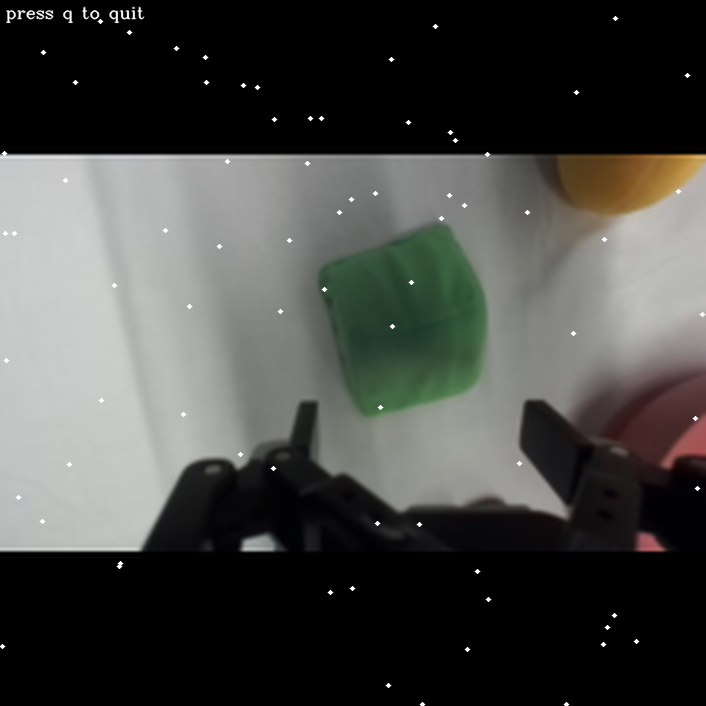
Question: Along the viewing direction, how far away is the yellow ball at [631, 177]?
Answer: about 0.179 m

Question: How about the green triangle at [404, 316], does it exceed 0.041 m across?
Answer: yes

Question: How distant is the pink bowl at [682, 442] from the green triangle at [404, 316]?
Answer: about 0.149 m

